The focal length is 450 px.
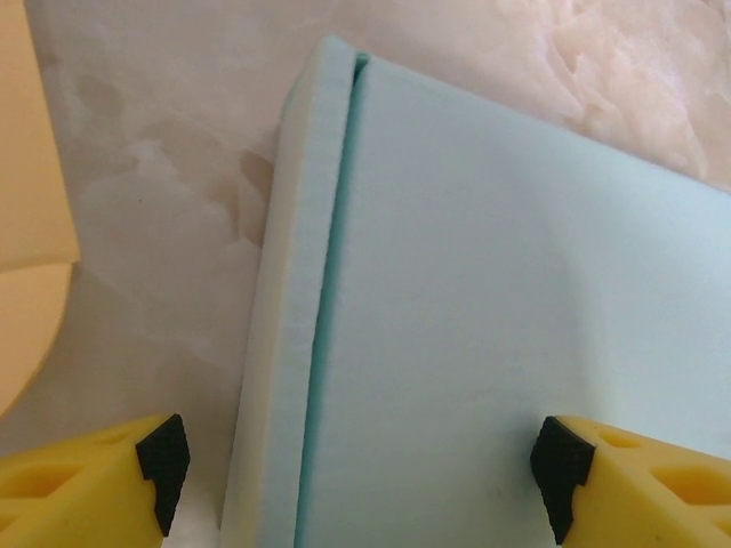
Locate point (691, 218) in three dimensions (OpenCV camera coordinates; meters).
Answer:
(0.104, -0.018, 0.138)

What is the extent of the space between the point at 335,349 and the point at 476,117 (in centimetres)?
6.7

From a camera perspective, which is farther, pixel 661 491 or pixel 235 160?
pixel 235 160

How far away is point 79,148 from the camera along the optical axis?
0.094 meters

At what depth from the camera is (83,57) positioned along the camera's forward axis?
95 millimetres

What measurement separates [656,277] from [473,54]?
86 mm

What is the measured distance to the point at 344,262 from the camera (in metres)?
0.090

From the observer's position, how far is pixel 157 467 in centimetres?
8.2

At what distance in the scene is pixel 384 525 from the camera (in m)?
0.088

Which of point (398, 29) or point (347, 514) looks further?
point (398, 29)

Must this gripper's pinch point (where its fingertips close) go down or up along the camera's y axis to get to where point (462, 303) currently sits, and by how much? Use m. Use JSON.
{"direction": "up", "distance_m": 0.029}

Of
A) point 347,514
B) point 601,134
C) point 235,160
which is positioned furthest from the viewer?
point 601,134

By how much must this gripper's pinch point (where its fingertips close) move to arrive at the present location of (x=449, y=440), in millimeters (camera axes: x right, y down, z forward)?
(19, 1, 2)

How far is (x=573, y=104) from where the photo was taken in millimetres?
153

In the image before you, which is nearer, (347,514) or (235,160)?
(347,514)

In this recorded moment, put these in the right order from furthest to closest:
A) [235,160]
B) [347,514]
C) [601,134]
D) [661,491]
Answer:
[601,134]
[235,160]
[347,514]
[661,491]

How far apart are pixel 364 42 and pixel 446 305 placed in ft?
0.248

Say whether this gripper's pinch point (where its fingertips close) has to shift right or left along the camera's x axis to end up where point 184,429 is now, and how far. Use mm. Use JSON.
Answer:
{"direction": "left", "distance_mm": 40}

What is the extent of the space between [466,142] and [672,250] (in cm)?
7.7

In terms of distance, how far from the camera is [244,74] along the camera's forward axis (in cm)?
10.9

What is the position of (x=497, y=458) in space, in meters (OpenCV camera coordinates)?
(0.031, 0.041, 0.100)

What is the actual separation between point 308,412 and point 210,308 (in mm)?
37

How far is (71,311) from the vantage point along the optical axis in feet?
0.306

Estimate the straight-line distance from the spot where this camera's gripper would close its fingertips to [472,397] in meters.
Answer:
0.026

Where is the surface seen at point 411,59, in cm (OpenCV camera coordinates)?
(1.5, -6.2, 12.7)

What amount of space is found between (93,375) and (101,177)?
4.2cm

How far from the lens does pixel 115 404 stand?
0.096 metres
